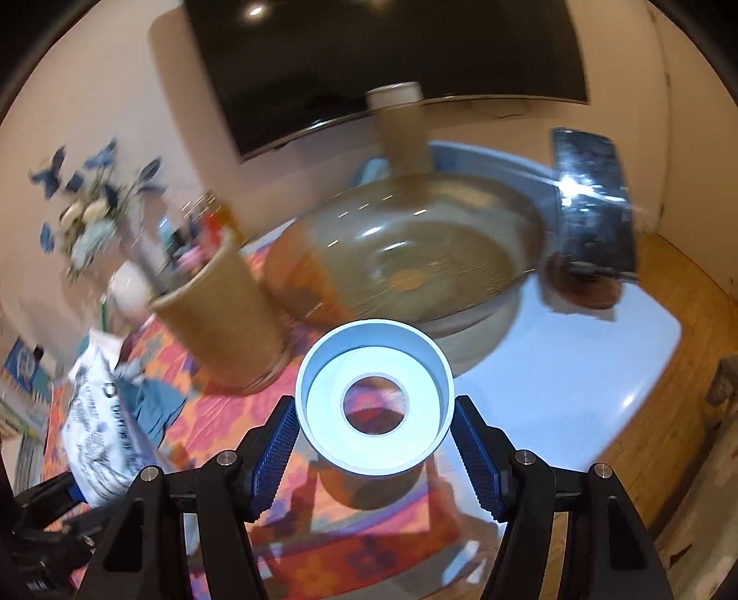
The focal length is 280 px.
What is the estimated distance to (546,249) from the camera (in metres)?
0.18

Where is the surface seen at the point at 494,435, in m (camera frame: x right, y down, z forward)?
(0.043, 0.037, 0.087)

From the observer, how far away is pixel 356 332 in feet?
0.42

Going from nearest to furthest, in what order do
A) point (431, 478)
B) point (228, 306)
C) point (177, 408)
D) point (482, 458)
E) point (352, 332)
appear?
point (482, 458) < point (352, 332) < point (431, 478) < point (228, 306) < point (177, 408)

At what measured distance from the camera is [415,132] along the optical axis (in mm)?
320

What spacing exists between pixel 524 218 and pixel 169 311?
0.33m

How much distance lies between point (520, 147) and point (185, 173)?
83.1 cm

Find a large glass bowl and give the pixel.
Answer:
(415,259)

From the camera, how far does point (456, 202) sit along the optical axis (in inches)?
13.27

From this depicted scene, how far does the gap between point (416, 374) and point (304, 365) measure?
51 mm

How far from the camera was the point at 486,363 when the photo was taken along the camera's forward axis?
211 millimetres

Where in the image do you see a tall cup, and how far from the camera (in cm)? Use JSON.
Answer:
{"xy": [401, 125], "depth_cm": 31.1}

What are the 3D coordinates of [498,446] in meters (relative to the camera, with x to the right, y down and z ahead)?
(0.041, 0.039, 0.081)

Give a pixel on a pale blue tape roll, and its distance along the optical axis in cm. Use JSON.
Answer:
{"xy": [373, 397], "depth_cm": 20.9}

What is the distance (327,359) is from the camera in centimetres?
12.8

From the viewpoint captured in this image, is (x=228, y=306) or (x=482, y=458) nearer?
(x=482, y=458)

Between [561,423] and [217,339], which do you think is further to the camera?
[217,339]

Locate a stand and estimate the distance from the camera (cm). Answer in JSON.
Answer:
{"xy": [595, 203], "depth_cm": 17.8}

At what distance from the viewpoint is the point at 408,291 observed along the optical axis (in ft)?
0.94

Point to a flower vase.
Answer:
(92,217)

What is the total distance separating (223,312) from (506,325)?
0.23 meters

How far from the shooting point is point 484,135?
556 millimetres

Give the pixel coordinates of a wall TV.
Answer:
(369, 56)
